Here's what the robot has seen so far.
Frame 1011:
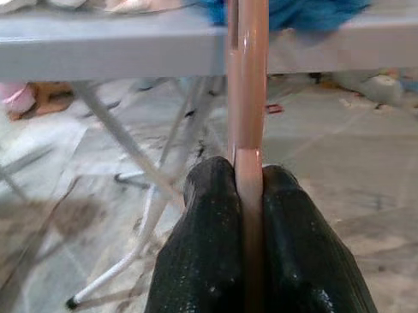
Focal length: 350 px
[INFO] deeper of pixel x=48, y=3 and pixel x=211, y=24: pixel x=48, y=3
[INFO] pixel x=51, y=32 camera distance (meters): 0.321
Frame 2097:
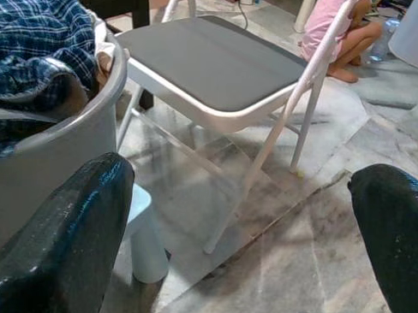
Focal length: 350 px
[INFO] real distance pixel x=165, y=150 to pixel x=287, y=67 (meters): 0.487
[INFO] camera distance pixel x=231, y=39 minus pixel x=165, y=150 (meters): -0.258
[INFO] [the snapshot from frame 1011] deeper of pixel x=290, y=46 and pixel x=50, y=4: pixel x=50, y=4
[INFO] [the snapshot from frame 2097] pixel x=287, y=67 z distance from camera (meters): 0.821
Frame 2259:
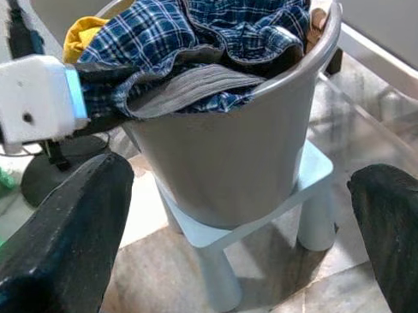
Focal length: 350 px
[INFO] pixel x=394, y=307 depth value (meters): 0.082
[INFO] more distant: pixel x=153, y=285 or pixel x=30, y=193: pixel x=30, y=193
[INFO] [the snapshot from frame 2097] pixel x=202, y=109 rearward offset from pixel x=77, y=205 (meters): 0.573
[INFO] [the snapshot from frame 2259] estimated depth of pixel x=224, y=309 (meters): 0.747
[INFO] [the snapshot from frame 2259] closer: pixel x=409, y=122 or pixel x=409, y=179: pixel x=409, y=179
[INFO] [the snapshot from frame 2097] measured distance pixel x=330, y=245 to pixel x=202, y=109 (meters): 0.570
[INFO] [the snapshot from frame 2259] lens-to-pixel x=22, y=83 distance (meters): 0.212
